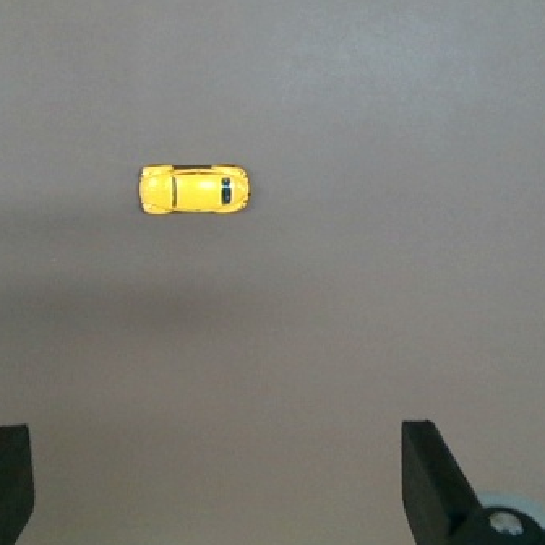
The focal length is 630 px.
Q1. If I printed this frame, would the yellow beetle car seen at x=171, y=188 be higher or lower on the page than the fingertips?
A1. higher

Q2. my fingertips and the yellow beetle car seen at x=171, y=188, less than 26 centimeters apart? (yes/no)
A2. no

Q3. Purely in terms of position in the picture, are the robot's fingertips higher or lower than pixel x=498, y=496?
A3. higher

